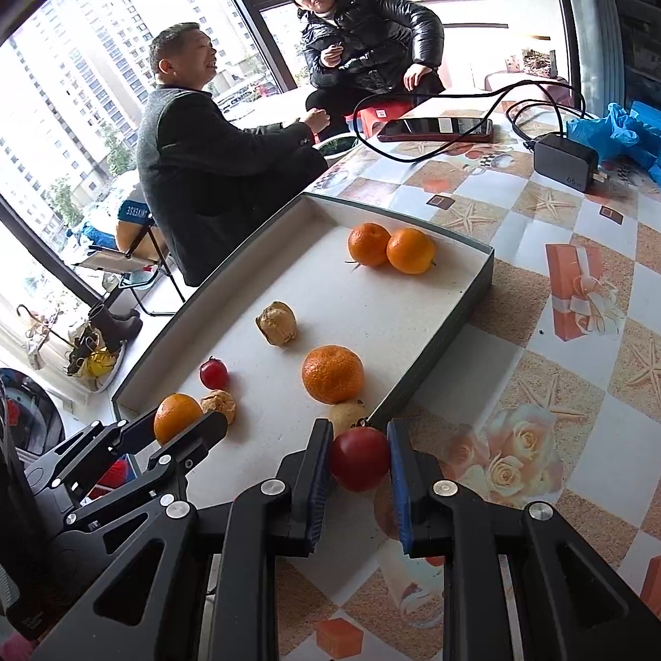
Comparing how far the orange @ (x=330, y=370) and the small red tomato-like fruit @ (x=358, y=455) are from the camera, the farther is the orange.
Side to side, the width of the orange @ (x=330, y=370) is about 3.7 cm.
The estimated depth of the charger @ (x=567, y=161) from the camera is 21.8 cm.
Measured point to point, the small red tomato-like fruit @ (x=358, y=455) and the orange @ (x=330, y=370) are 8.2 cm apart.
